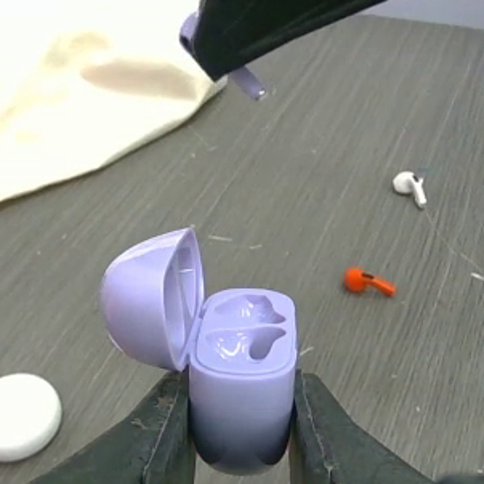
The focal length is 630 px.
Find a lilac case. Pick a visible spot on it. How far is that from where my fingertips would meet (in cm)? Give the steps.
Where the fingertips would meet: at (237, 381), depth ~ 14.9 cm
Lilac case: at (234, 335), depth ~ 12.0 cm
Ahead = object depth - fingertip depth = 12.0 - 14.9 = -2.9 cm
Right of the fingertips ~ 0.0 cm
Down from the fingertips ~ -1.2 cm
Straight-line distance = sqrt(ahead**2 + right**2 + down**2) = sqrt((-2.9)**2 + 0.0**2 + (-1.2)**2) = 3.1 cm
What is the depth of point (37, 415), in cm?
32.3
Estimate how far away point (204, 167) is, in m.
0.489
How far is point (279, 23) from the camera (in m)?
0.173
